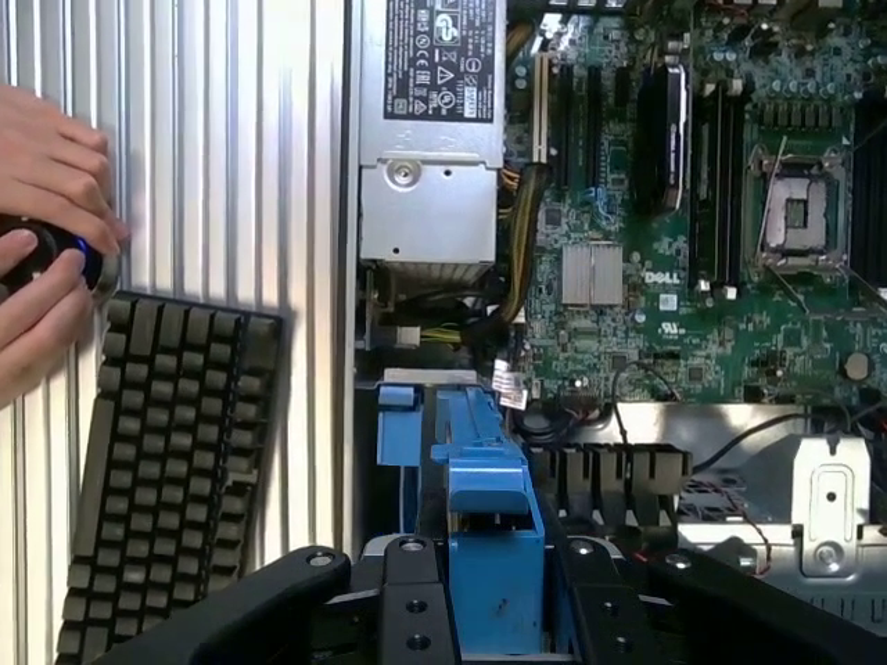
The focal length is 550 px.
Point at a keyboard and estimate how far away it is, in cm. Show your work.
Position in the image: (175, 457)
Opposite edges: (83, 476), (254, 502)
Size in the image = √((254 − 83)² + (502 − 476)²) = 173 px
Real size ≈ 12.1 cm
Depth = focal length × real size / size in the image = 550 × 12.1 / 173 = 38.5 cm
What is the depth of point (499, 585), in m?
0.112
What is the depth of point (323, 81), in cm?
41.8
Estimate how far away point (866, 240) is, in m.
0.404
